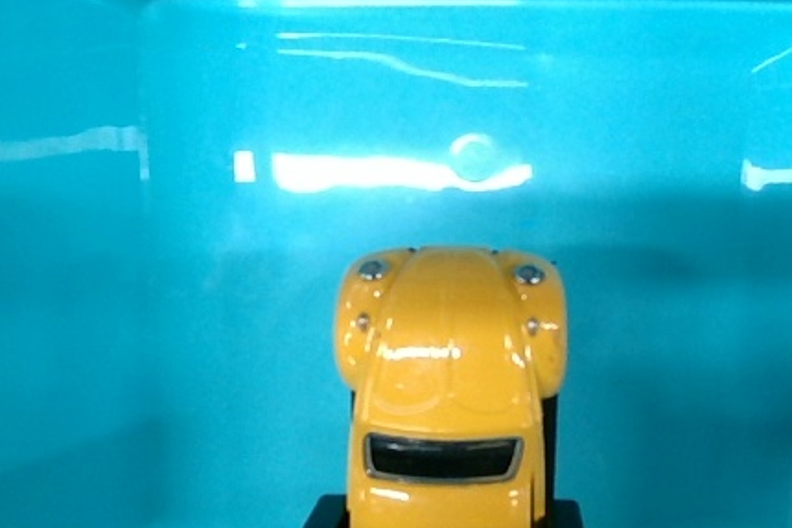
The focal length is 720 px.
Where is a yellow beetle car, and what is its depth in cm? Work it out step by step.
Location: (452, 333)
Endpoints: (349, 480), (547, 480)
Size in pixels = 547 - 349 = 198 px
Actual size ≈ 3.8 cm
Depth = focal length × actual size / size in pixels = 720 × 3.8 / 198 = 13.8 cm
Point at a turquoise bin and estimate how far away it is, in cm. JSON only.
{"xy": [754, 83], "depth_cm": 22.4}
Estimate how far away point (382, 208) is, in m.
0.237
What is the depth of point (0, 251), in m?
0.177
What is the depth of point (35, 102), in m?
0.185
